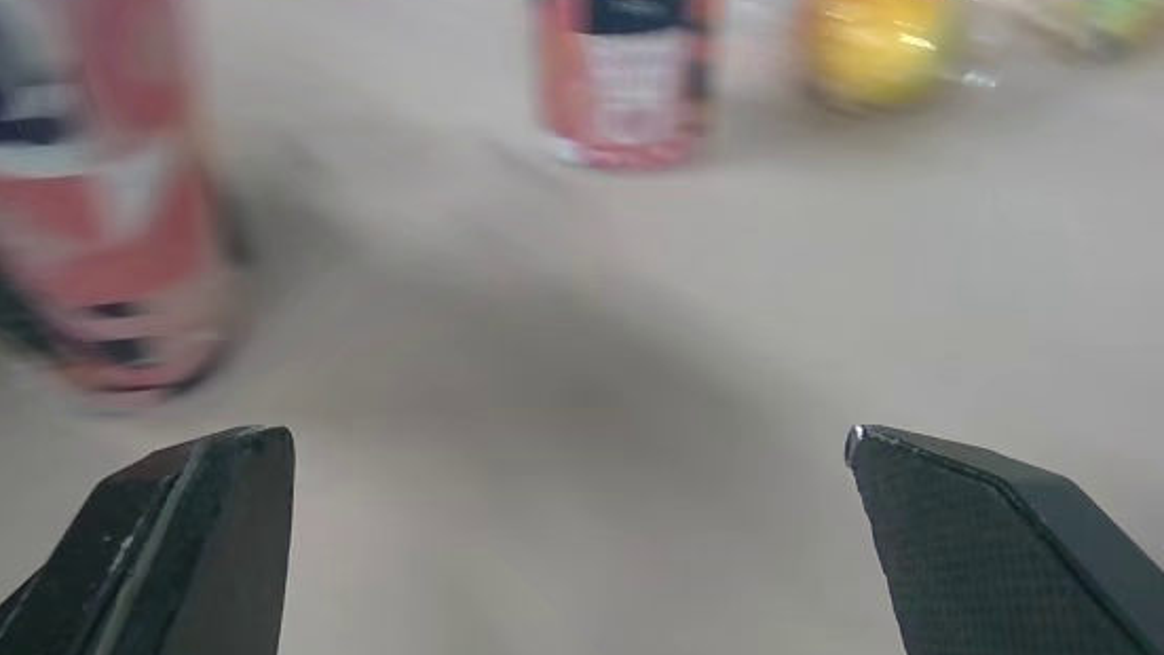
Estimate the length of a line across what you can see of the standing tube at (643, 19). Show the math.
Physical span: about 6.6 cm
Endpoints: (537, 19), (715, 19)
Span in pixels = 715 - 537 = 178 px
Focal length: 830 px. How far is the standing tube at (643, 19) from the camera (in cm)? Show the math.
Depth = focal length * physical span / span in pixels = 830 * 6.6 / 178 = 30.8 cm
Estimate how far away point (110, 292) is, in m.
0.21
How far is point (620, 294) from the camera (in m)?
0.26
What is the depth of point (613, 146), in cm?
31.8
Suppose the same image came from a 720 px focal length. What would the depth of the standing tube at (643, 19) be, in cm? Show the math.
Depth = focal length * physical span / span in pixels = 720 * 6.6 / 178 = 26.7 cm
